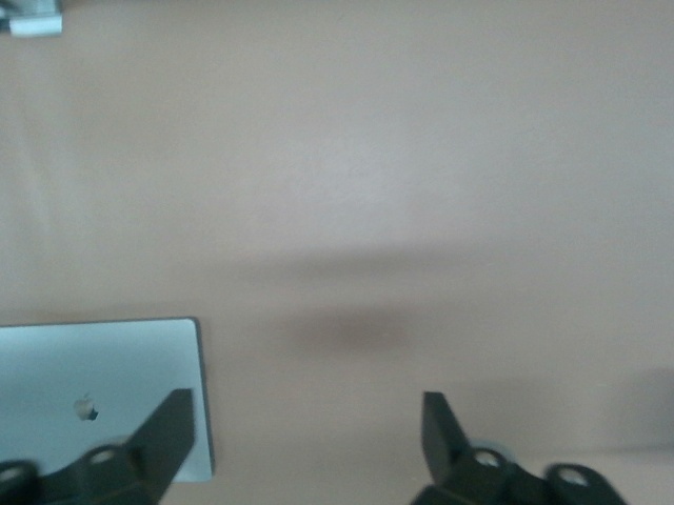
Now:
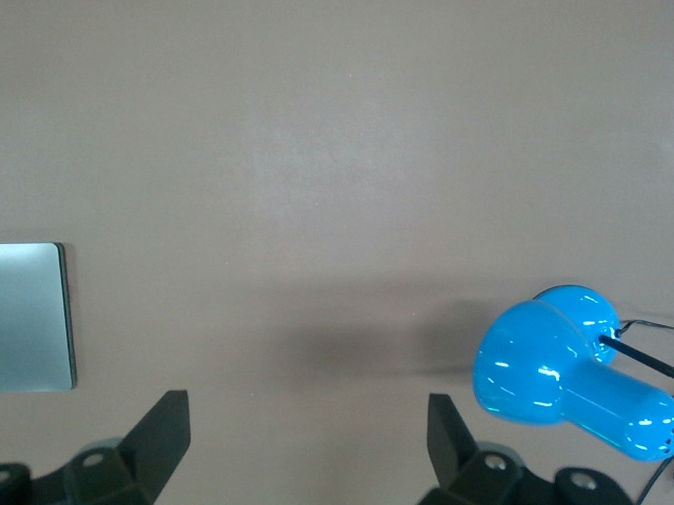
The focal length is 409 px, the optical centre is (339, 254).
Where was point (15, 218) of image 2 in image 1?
[145, 289]
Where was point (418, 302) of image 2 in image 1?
[608, 370]
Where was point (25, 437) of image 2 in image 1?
out of view
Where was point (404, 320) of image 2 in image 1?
[592, 391]
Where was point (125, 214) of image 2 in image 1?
[270, 281]
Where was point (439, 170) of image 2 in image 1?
[635, 219]
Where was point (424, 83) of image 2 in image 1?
[619, 119]
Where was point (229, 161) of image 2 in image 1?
[389, 217]
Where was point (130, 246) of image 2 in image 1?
[275, 317]
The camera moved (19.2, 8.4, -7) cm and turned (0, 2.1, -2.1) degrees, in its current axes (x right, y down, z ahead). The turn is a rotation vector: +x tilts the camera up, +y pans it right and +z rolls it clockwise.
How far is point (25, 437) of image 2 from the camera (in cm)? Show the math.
In image 1: out of view, so can't triangulate
Depth ≈ 59.1 cm
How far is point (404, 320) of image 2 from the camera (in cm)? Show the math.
In image 1: (592, 391)
Lens distortion: small
Without the rotation = (592, 391) rotated by (0, -2.1, 2.1) degrees = (567, 397)
Shift in x = 567 − 404 = 163 px
Pixels from centre = 567 − 339 = 228 px
Depth = (focal length × move right − pixels from centre × move ahead) ÷ shift = (409 × 19.2 − 228 × (-7)) ÷ 163 = (7852.8 − (-1596)) ÷ 163 = 9448.8 ÷ 163 = 58.0 cm
